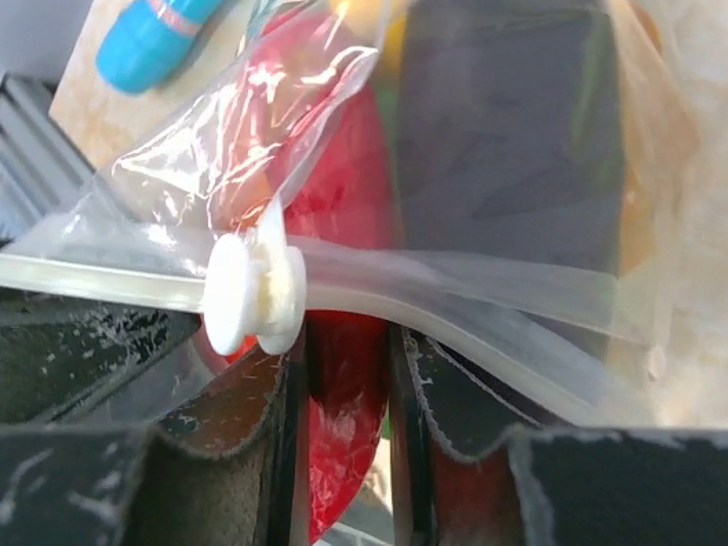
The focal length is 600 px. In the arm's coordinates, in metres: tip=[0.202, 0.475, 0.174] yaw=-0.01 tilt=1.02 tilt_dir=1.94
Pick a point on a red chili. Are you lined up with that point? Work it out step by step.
Red chili: at (348, 222)
Where the gripper would land if lowered vertically: (356, 308)
Offset right in the image ≈ 0.019 m
Offset up in the image ≈ 0.019 m
Image right, in the arm's axes = (cos(yaw), sin(yaw)) = (cos(-0.01), sin(-0.01)) = (1.000, -0.010)
Image up, in the arm's axes = (-sin(yaw), cos(yaw)) = (0.010, 1.000)
Move = offset right * image right + offset up * image up = 0.019 * (1.000, -0.010) + 0.019 * (0.010, 1.000) = (0.019, 0.019) m
Goal = tip + move = (0.202, 0.475) + (0.019, 0.019) = (0.221, 0.494) m
Distance to move = sqrt(0.019^2 + 0.019^2) = 0.027 m
Lined up (within 0.02 m)? 0.027 >= 0.02, so no
